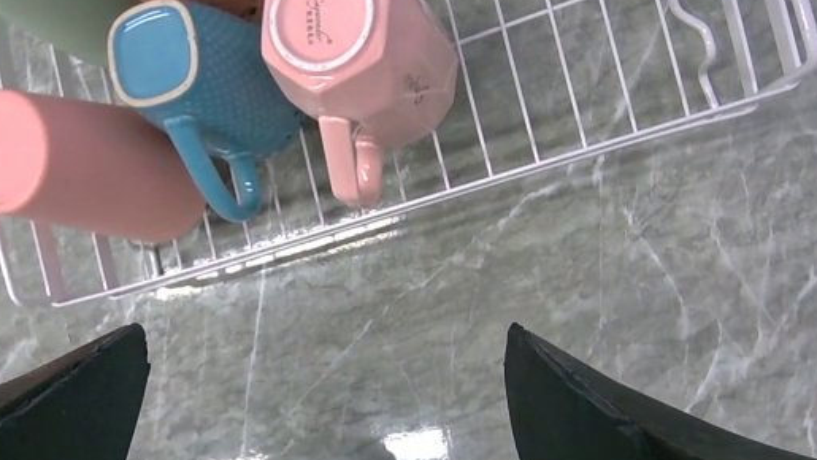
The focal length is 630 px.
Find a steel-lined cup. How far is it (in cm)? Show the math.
Location: (86, 165)
Edges: (70, 226), (94, 103)
Size in the image = sqrt((94 - 70)^2 + (226 - 103)^2) = 125 px
Physical size: about 6.6 cm
Depth = focal length * physical size / size in the image = 630 * 6.6 / 125 = 33.3 cm
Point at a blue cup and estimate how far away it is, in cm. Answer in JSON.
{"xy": [189, 69], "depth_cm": 29.4}
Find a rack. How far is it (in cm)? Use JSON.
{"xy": [619, 18], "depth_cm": 37.1}
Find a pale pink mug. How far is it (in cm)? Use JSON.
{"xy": [357, 53], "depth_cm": 26.0}
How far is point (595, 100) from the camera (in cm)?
37.7
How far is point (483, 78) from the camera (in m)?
0.40
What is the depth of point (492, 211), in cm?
39.9
